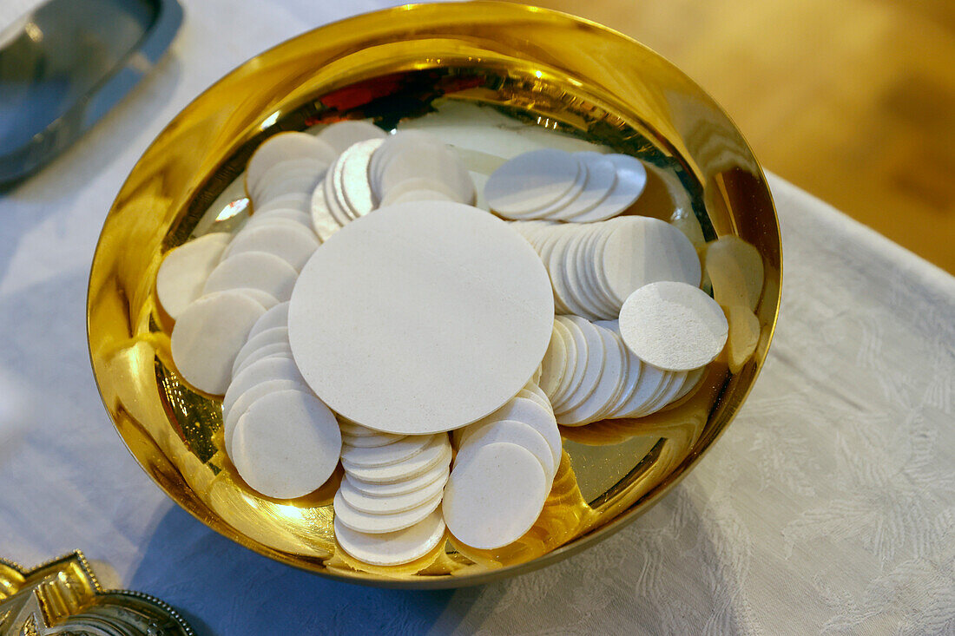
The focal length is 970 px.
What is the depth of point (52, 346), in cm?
31.0
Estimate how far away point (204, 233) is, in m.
0.288
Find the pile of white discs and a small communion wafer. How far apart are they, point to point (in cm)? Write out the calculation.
Pile of white discs: at (437, 325), depth ≈ 25.5 cm
Small communion wafer: at (286, 444), depth ≈ 24.5 cm
Offset across the image ≈ 4.9 cm
Depth offset = 25.5 - 24.5 = 1.0 cm
Total distance = sqrt(offset across the image^2 + depth offset^2) = sqrt(4.9^2 + 1.0^2) = 5.0 cm
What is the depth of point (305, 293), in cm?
26.1
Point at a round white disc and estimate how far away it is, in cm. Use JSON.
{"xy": [420, 318], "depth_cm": 25.6}
